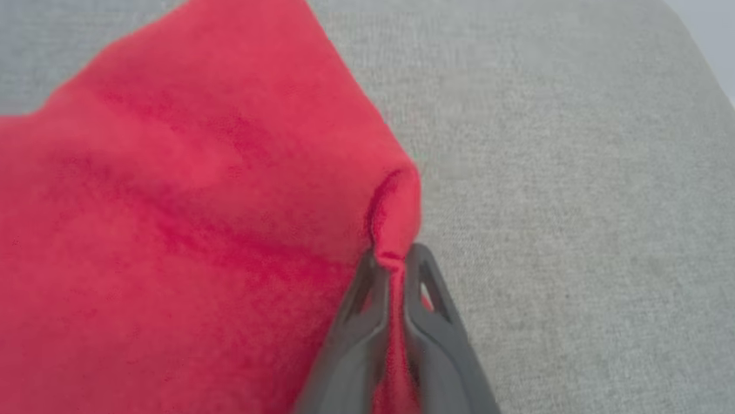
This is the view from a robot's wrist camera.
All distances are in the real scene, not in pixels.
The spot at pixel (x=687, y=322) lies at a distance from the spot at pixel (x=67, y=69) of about 11 inches.
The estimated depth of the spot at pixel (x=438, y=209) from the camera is 7 inches.
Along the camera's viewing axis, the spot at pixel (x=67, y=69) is 7 inches out.
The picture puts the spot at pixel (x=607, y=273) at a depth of 7 inches.
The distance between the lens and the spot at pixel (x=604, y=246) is 7 inches.
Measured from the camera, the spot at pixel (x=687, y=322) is 7 inches away.
